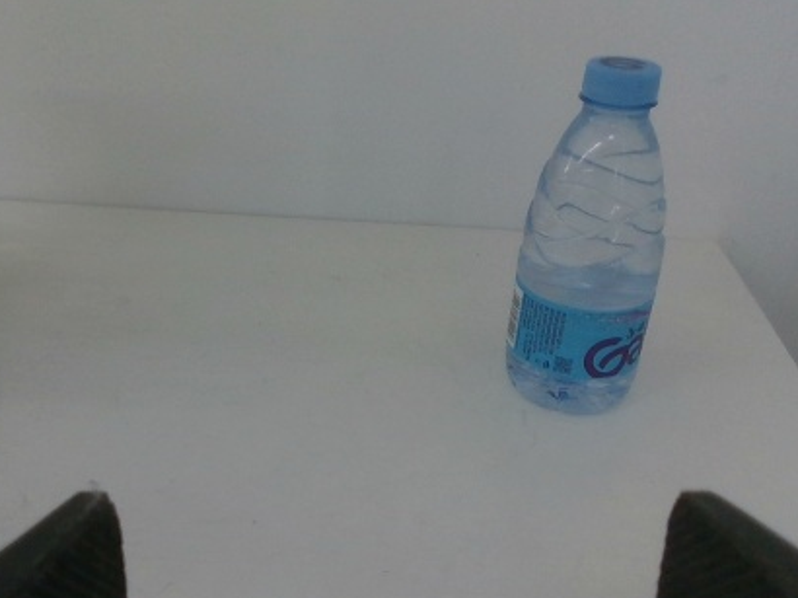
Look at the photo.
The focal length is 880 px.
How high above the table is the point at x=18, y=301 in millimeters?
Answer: Its height is 0 millimeters.
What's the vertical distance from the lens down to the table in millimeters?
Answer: The camera is at 251 millimeters.
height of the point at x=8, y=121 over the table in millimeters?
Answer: Its height is 55 millimeters.
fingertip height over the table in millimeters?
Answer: The drop is 165 millimeters.
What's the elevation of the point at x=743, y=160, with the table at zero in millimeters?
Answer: It's 63 millimeters up.
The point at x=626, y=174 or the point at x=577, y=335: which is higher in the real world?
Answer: It's the point at x=626, y=174.
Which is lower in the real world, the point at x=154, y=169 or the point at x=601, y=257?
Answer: It's the point at x=154, y=169.
